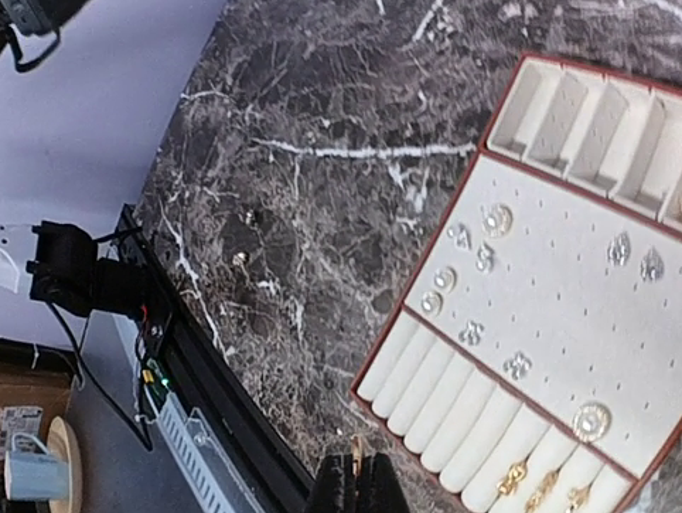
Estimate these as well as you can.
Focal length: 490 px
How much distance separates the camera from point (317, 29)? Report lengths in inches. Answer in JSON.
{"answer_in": 16.5}
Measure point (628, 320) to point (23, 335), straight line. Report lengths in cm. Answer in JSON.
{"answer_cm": 81.9}
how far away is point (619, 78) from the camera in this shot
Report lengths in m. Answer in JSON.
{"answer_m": 0.187}
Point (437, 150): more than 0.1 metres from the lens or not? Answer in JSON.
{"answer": true}
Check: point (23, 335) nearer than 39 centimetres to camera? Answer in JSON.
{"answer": false}
